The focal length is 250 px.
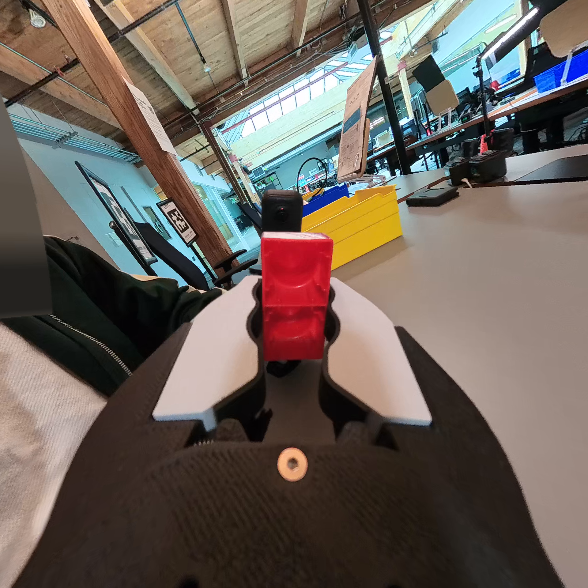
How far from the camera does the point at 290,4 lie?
3969 mm

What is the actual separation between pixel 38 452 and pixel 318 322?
264mm

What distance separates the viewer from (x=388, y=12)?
15.830 ft

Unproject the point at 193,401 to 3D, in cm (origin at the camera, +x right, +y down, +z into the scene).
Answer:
(-2.7, 2.9, 6.6)

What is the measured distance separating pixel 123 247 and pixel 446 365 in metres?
4.731

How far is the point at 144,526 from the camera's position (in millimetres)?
42

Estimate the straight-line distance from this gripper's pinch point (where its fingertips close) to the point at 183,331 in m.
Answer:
0.072

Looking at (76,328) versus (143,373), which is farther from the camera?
(76,328)

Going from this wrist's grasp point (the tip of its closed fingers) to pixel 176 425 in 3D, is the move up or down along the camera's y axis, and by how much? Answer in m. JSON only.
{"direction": "down", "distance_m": 0.040}

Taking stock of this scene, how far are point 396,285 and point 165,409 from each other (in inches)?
13.78

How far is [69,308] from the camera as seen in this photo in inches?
11.53

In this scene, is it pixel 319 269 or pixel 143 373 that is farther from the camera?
pixel 319 269

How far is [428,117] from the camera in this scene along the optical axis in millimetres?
3147

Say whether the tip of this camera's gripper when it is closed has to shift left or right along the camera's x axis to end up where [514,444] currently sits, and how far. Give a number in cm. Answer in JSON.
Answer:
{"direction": "right", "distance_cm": 13.1}

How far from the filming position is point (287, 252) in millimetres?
107

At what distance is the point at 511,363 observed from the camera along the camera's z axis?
187mm

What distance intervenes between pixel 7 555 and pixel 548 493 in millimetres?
326

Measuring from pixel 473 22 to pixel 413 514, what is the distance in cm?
805.0

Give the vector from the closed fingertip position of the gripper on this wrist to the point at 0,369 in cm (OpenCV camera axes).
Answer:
(-25.2, 7.2, 6.7)

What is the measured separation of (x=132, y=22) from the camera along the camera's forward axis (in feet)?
8.851

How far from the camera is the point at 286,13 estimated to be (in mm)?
4097

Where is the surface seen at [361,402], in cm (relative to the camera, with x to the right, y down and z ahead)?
(1.8, 2.9, 6.7)

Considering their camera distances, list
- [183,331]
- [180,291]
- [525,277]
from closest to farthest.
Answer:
[183,331], [525,277], [180,291]

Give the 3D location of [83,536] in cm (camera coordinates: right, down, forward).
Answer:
(-3.5, 4.1, 4.1)

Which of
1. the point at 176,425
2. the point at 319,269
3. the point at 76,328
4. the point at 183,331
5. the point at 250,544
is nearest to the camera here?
the point at 250,544

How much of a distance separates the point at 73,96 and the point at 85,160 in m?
0.844
